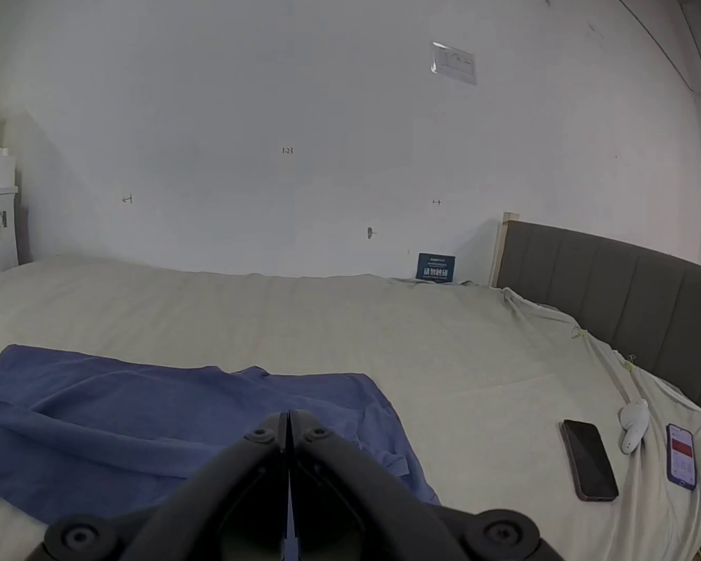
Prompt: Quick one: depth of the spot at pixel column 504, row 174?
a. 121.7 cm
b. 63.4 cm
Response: a

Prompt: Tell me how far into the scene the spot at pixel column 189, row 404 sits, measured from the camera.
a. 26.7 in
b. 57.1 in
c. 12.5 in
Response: c

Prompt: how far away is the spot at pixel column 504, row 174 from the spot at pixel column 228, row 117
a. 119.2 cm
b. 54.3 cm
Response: a

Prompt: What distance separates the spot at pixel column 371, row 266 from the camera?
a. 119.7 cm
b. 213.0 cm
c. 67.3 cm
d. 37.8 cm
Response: a

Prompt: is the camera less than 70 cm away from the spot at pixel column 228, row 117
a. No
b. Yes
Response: a

